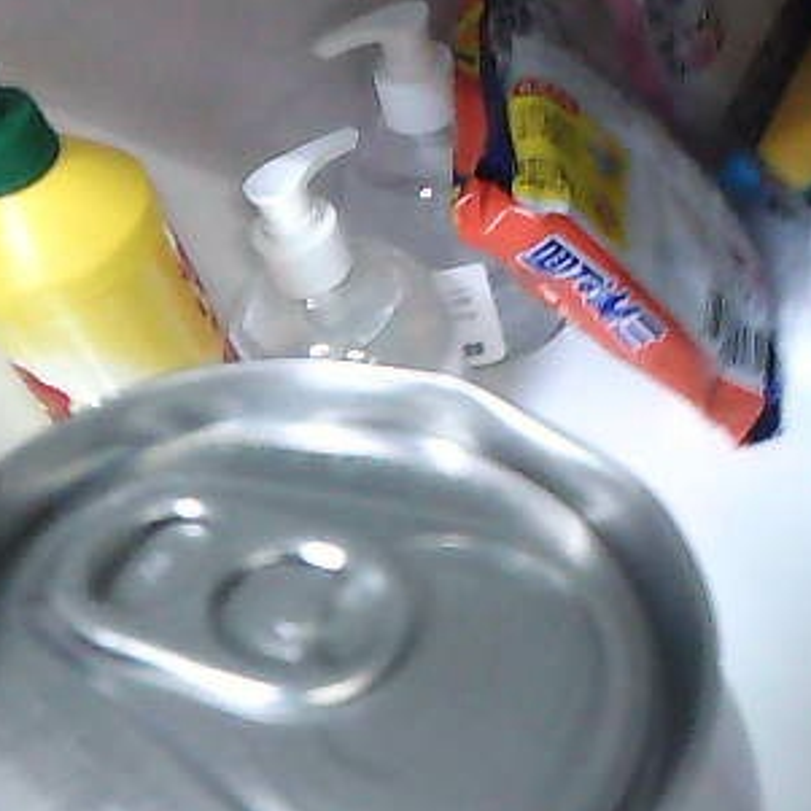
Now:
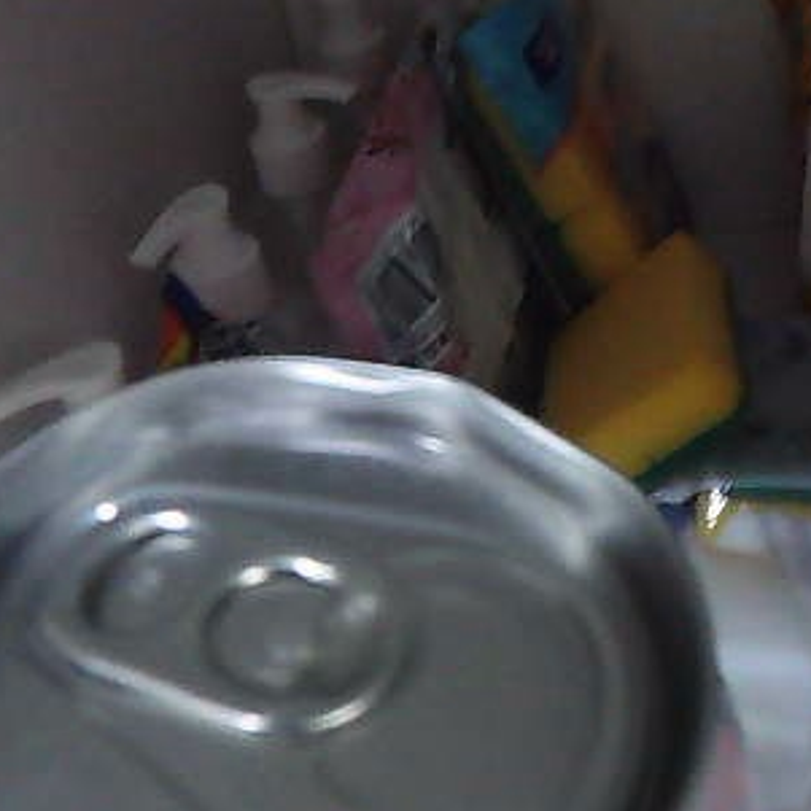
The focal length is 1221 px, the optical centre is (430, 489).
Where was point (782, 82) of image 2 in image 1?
out of view
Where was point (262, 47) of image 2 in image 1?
out of view
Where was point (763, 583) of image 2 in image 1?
out of view
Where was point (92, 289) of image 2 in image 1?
out of view
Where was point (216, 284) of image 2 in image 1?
out of view
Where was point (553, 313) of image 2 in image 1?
out of view
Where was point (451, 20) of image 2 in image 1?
out of view
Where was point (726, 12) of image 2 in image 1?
out of view
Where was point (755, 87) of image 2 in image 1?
out of view
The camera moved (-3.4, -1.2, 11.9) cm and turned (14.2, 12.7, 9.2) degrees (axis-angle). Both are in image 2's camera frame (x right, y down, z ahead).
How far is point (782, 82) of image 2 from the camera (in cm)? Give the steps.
In image 1: out of view, so can't triangulate
Depth by eye ≈ 55.0 cm
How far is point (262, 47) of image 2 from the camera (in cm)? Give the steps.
In image 1: out of view, so can't triangulate
Depth by eye ≈ 53.9 cm
